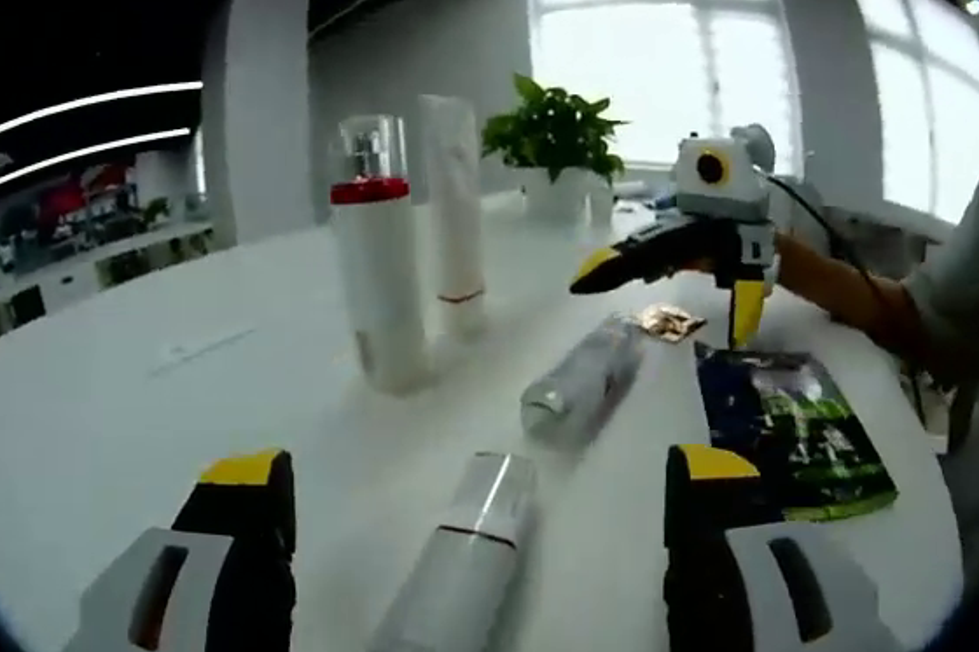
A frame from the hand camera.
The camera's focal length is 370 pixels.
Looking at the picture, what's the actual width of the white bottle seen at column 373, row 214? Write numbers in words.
forty-three millimetres

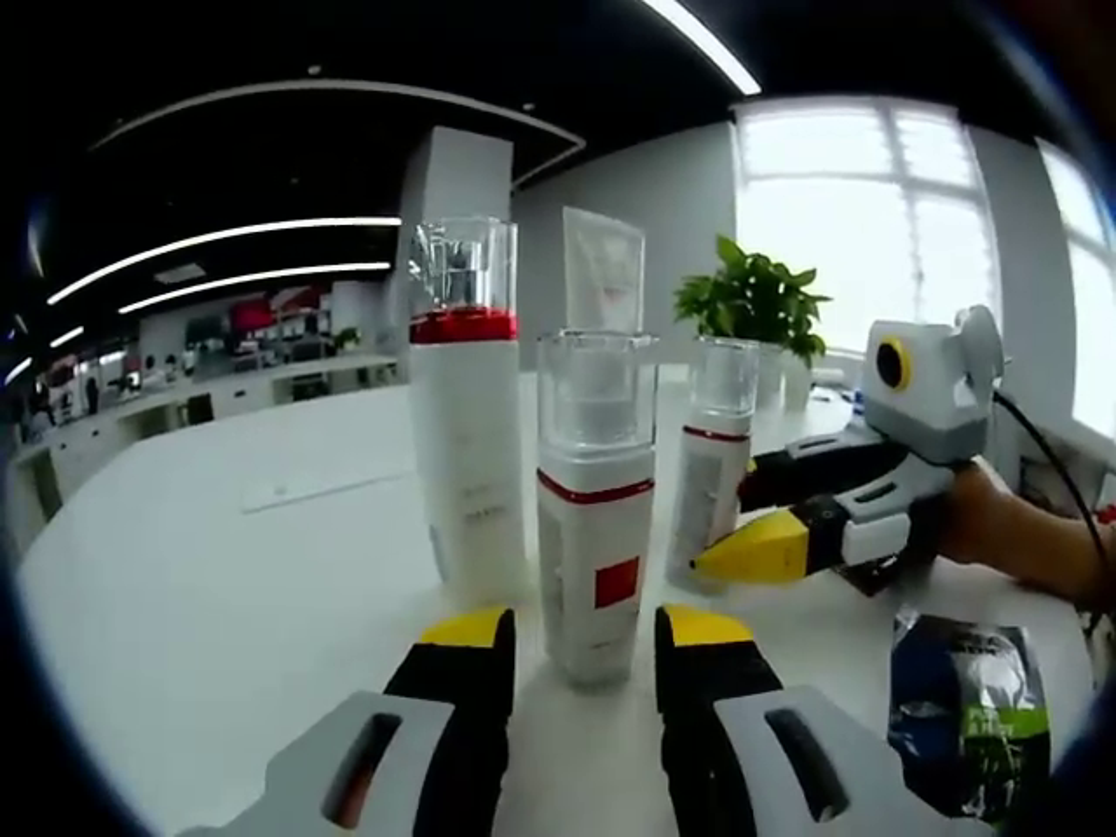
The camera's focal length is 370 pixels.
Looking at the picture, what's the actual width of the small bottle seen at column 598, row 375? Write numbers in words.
thirty-one millimetres

